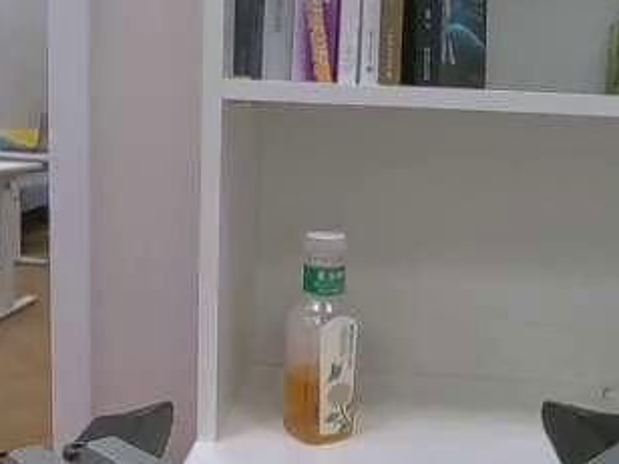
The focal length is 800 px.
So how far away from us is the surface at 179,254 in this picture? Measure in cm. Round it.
Approx. 99 cm.

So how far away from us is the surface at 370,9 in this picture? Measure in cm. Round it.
Approx. 73 cm.

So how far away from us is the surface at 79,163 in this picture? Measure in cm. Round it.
Approx. 98 cm.

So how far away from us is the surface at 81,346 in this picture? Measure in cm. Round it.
Approx. 102 cm.

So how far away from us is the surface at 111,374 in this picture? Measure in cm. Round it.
Approx. 102 cm.

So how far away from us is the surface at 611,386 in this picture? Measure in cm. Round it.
Approx. 96 cm.

